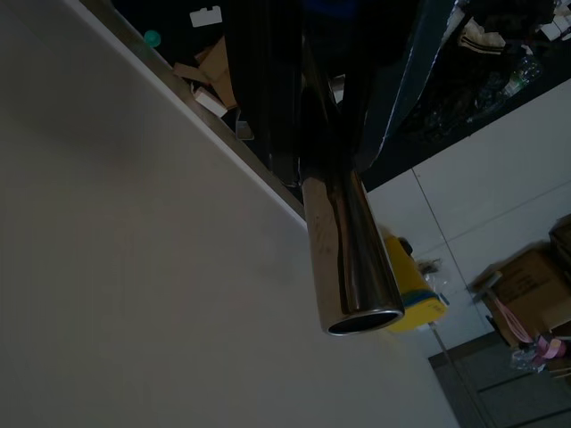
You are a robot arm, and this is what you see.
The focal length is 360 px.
[INFO] greater camera distance (the spot at pixel (142, 76), the spot at pixel (149, 402)): spot at pixel (142, 76)
[INFO] camera-to-spot at pixel (431, 177) distance (millimetres): 1141
[INFO] estimated 3D distance, the spot at pixel (474, 37) to the spot at pixel (150, 323) (millimetres): 870
[INFO] farther from viewpoint the spot at pixel (474, 37) vs the spot at pixel (146, 309): spot at pixel (474, 37)
[INFO] distance camera to the spot at pixel (150, 323) (millimetres): 364
[INFO] Euclidean the spot at pixel (431, 177)–the spot at pixel (142, 76) (millimetres): 898
[INFO] estimated depth of the spot at pixel (139, 342) (millimetres): 341
